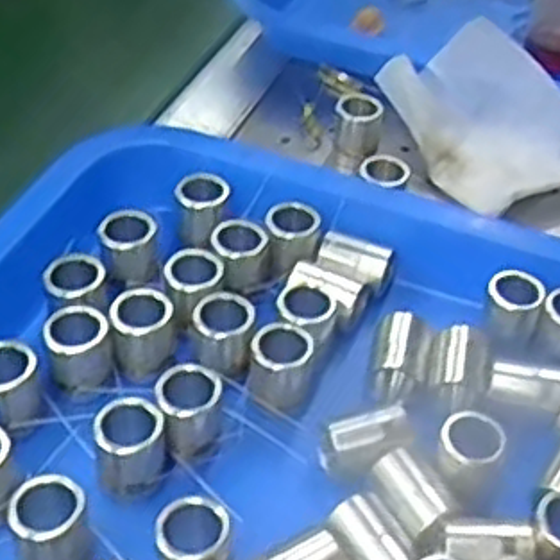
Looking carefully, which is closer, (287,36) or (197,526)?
(197,526)

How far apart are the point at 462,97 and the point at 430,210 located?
0.371 feet

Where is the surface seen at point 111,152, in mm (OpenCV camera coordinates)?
(-72, -55, 443)

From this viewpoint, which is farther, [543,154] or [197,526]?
[543,154]

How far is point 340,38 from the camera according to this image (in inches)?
21.62

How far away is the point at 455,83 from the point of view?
0.525 meters

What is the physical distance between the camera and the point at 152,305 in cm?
39.4

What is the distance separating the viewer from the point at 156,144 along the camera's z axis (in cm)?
45.5

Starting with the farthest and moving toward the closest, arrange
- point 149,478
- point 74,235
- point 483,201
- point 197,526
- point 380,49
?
point 380,49 → point 483,201 → point 74,235 → point 149,478 → point 197,526

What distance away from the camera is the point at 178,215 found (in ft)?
1.455

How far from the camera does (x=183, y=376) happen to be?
36.9cm

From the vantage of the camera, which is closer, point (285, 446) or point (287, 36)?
point (285, 446)

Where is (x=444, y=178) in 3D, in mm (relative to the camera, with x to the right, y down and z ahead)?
(82, -51, 502)

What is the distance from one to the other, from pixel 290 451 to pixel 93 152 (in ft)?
0.510

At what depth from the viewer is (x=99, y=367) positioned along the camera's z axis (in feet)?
1.277

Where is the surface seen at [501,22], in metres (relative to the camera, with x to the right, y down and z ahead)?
(0.141, -0.164, 0.633)

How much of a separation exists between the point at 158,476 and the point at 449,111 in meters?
0.261

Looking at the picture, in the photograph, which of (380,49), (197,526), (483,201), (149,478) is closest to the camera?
(197,526)

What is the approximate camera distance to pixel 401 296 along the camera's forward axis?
0.453m

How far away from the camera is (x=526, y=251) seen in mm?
428

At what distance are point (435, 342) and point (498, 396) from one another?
0.110 feet

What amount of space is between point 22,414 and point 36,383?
0.041 ft

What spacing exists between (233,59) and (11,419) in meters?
0.303
